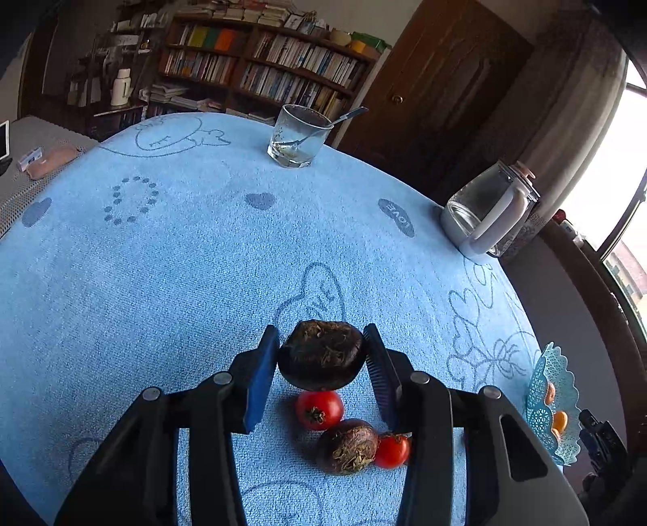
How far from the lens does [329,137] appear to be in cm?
153.1

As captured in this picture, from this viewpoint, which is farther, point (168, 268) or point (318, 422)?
point (168, 268)

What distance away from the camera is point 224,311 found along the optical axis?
156mm

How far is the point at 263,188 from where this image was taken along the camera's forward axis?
25.8cm

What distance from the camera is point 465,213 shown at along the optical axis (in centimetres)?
44.4

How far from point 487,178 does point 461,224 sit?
105 millimetres

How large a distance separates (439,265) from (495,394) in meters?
0.28

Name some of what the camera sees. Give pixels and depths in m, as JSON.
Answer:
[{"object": "dark fruit", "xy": [322, 354], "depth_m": 0.099}, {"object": "table", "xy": [162, 263], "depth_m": 0.151}, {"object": "tomatoes", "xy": [318, 410], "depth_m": 0.120}]

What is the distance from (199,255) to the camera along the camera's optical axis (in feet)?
0.56

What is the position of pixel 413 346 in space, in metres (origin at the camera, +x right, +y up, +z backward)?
(0.086, -0.074, -0.209)

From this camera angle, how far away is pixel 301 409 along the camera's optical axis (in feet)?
0.40

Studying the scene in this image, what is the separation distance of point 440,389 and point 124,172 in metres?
0.29

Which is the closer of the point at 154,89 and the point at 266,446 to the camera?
the point at 266,446

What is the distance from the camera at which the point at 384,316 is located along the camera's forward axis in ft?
0.71

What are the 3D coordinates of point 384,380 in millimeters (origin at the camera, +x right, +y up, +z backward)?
(23, -40, -80)

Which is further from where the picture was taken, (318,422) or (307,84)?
(307,84)

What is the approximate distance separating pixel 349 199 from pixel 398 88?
159.4 cm

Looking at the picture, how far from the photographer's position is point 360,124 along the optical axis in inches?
61.13
